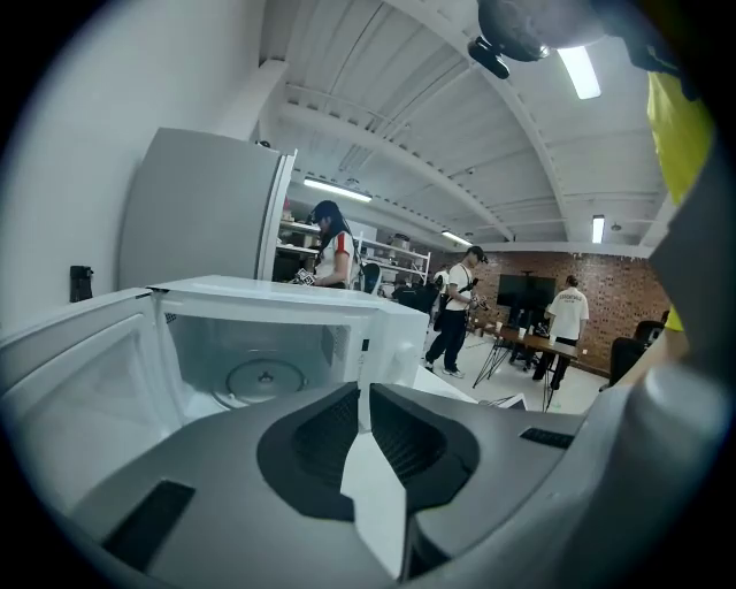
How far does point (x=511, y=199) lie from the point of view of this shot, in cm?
225.9 centimetres
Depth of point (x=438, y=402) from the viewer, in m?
0.073 metres
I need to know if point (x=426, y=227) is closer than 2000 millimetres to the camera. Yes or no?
No
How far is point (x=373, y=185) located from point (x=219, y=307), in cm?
344.7 centimetres
